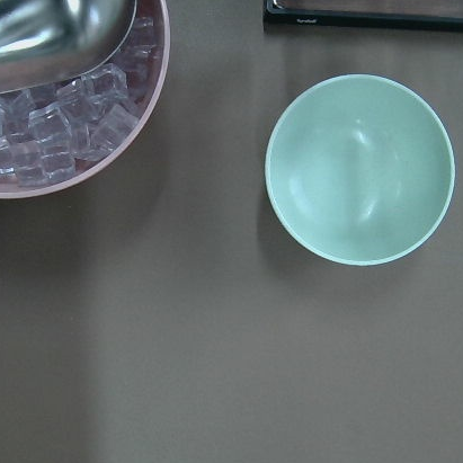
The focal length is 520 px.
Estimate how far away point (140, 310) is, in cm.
41.1
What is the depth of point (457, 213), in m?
0.43
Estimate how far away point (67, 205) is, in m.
0.41
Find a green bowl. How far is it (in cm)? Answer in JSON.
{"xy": [362, 171], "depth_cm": 41.6}
